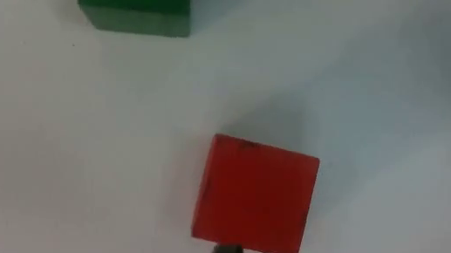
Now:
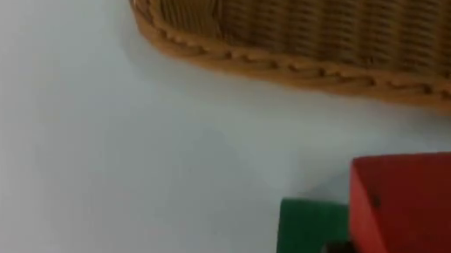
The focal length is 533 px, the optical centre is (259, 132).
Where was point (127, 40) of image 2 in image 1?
out of view
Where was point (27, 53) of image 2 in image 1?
out of view
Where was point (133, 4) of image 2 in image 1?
out of view
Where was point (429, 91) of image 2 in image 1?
out of view
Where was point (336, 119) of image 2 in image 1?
out of view
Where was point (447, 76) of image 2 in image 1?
out of view
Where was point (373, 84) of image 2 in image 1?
out of view
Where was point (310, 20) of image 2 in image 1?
out of view
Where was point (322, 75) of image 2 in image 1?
out of view
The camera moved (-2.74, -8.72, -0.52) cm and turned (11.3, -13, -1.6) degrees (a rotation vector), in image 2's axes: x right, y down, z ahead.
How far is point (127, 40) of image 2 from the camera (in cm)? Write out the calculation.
Match in image 1: out of view, so can't triangulate
Estimated depth ≈ 35.6 cm
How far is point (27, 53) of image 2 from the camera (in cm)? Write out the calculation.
Match in image 1: out of view, so can't triangulate
Estimated depth ≈ 36.1 cm
